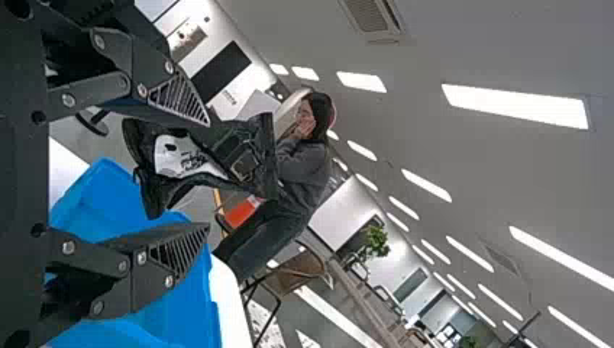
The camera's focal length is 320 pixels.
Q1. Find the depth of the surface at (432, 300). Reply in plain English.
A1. Roughly 6.87 metres.

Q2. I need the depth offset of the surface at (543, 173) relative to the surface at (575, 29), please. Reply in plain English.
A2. About 1.07 metres further away.

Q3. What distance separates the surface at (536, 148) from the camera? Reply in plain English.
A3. It's 2.73 metres away.

